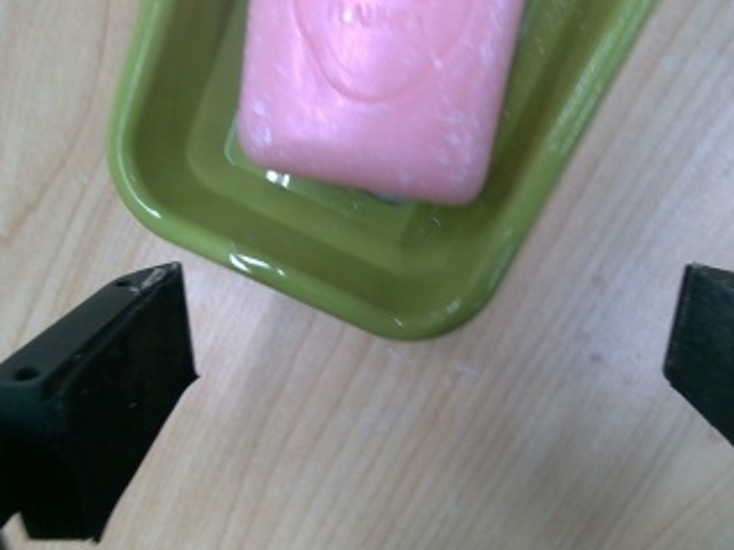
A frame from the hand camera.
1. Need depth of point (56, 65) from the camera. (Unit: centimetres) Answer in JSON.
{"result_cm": 14.1}
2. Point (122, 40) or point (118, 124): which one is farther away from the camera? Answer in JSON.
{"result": "point (122, 40)"}
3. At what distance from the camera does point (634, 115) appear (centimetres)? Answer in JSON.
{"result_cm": 12.8}
